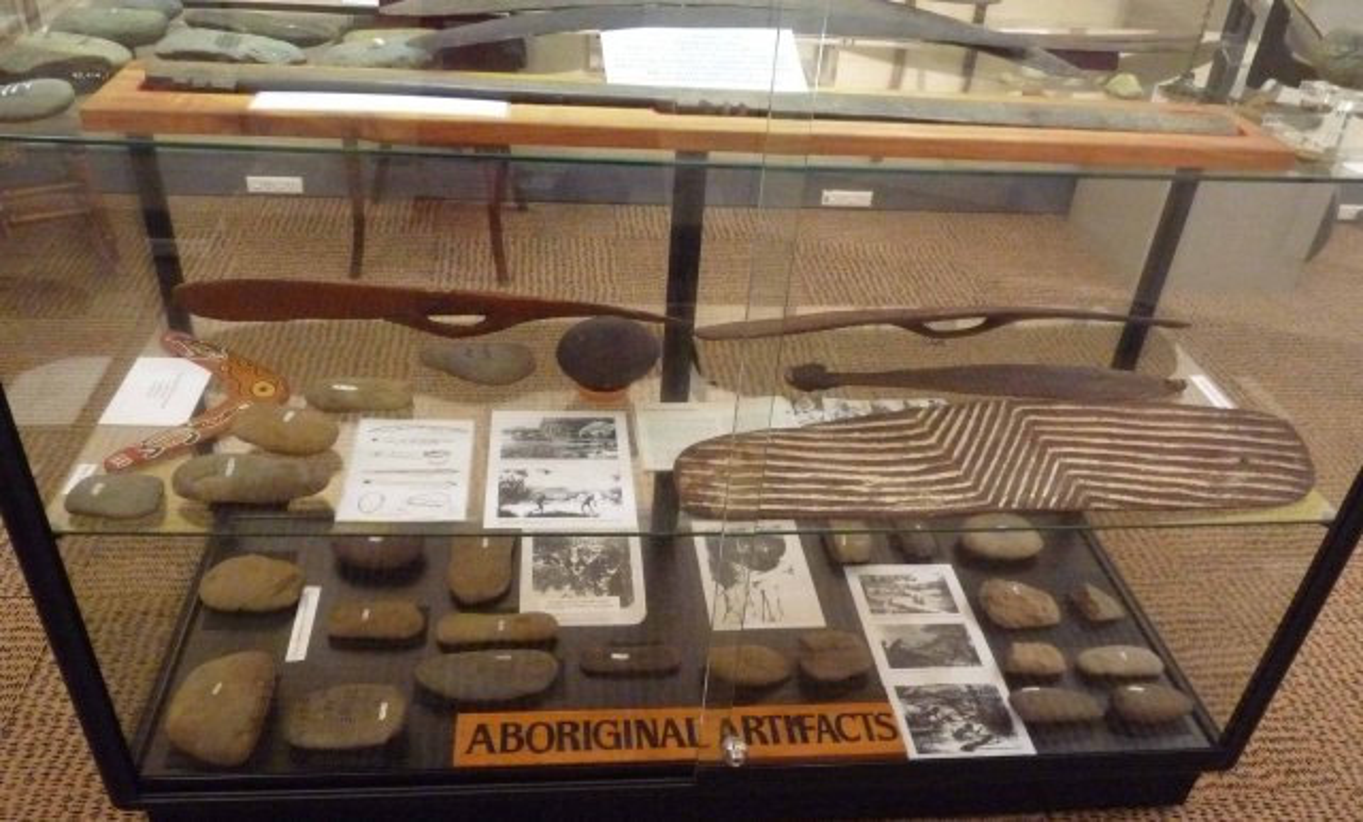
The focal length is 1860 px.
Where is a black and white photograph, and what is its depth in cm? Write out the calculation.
Pixel: (559, 471)
Edge pixels: (488, 467), (633, 478)
Span in pixels = √((633 - 488)² + (478 - 467)²) = 145 px
Real span ≈ 20.3 cm
Depth = focal length × real span / span in pixels = 1860 × 20.3 / 145 = 260.4 cm
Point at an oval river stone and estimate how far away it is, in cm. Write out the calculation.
Pixel: (248, 478)
Edge pixels: (171, 478), (329, 480)
Span in pixels = √((329 - 171)² + (480 - 478)²) = 158 px
Real span ≈ 21.3 cm
Depth = focal length × real span / span in pixels = 1860 × 21.3 / 158 = 250.7 cm
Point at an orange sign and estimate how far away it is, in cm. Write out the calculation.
Pixel: (676, 733)
Edge pixels: (454, 742), (897, 729)
Span in pixels = √((897 - 454)² + (742 - 729)²) = 443 px
Real span ≈ 66.6 cm
Depth = focal length × real span / span in pixels = 1860 × 66.6 / 443 = 279.6 cm
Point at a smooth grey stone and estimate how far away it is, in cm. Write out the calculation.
Pixel: (273, 24)
Edge pixels: (186, 18), (348, 28)
Span in pixels = √((348 - 186)² + (28 - 18)²) = 162 px
Real span ≈ 21.7 cm
Depth = focal length × real span / span in pixels = 1860 × 21.7 / 162 = 249.1 cm
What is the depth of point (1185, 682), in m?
2.972
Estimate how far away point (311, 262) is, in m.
2.606
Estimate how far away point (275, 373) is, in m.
2.619
